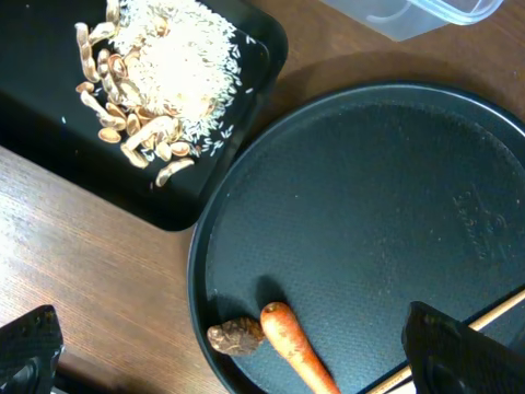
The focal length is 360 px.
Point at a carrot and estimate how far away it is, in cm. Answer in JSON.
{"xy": [283, 332], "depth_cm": 32.6}
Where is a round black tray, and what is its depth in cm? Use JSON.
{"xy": [393, 203], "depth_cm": 33.1}
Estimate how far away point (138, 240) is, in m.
0.337
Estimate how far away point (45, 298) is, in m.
0.346
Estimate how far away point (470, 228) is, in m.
0.336
